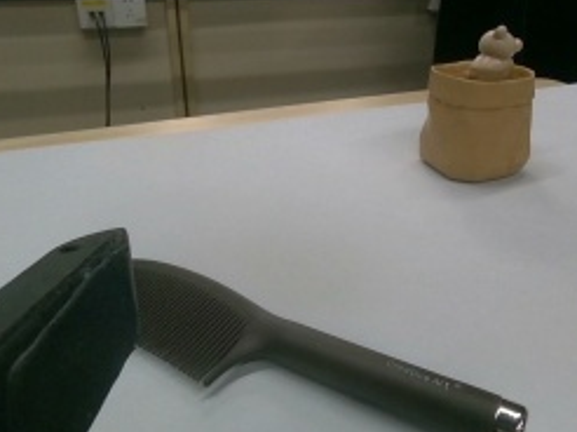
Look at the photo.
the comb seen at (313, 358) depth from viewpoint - 8.3in
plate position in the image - plate not found
